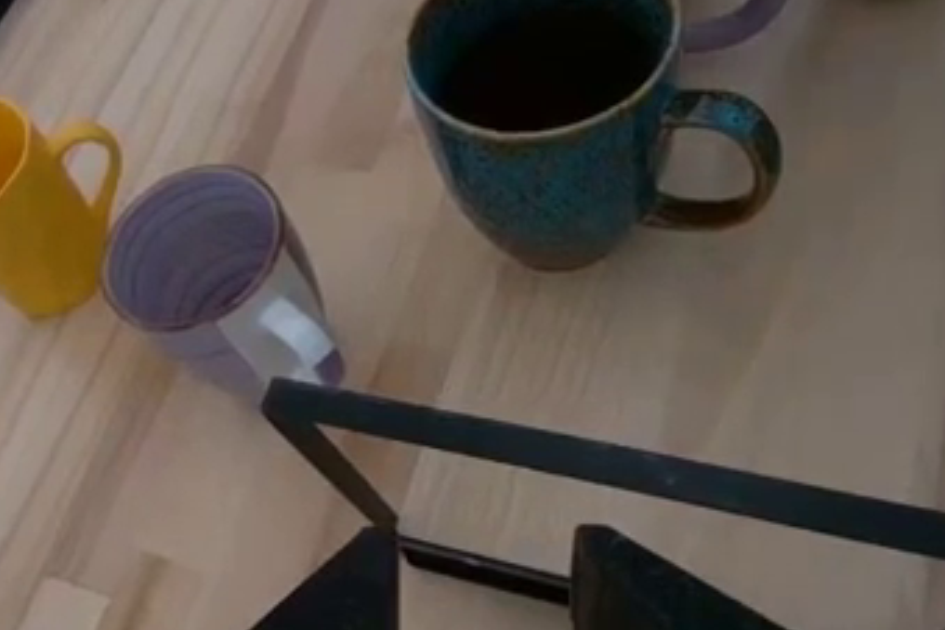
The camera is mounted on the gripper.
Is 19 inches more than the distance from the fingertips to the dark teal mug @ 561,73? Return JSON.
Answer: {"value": true}
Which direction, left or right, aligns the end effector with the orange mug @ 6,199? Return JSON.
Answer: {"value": "left"}
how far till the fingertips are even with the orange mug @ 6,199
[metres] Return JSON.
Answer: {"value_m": 0.360}
